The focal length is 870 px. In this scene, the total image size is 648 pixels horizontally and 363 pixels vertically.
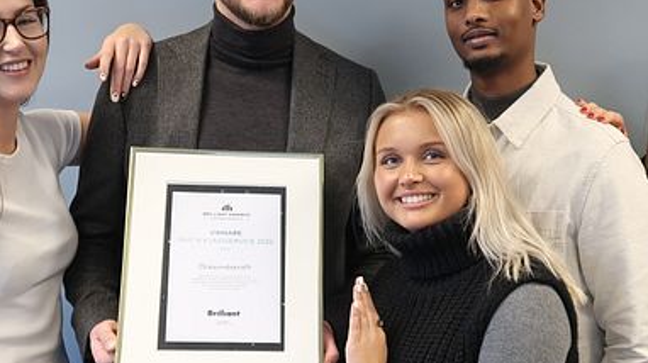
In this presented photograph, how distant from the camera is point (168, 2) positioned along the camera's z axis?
6.93 ft

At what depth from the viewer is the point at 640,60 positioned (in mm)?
1986

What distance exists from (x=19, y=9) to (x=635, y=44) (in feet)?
4.39

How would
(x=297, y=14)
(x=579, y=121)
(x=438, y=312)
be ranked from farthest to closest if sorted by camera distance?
(x=297, y=14)
(x=579, y=121)
(x=438, y=312)

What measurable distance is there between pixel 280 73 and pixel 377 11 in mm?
430

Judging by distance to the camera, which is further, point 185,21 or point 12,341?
point 185,21

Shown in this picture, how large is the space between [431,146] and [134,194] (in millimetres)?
533

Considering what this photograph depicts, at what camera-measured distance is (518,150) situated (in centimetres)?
168

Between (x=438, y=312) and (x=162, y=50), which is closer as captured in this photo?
(x=438, y=312)

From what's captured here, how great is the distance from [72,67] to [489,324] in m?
1.30

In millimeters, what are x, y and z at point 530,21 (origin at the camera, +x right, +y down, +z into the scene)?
(436, -339, 1798)

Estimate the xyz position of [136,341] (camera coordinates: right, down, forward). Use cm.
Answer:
(-31, 27, 148)

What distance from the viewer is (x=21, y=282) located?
60.4 inches

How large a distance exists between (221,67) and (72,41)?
54 centimetres

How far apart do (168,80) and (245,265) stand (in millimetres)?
435

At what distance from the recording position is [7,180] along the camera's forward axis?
1558 mm

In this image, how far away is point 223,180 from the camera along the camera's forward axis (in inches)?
61.6

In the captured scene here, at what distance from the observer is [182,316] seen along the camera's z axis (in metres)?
1.50

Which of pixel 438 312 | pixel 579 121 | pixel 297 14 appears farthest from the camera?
pixel 297 14

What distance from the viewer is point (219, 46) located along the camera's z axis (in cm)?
176

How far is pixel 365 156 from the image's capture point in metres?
1.51

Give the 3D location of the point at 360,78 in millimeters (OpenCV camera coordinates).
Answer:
(77, -213, 1793)

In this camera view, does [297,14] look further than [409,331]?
Yes
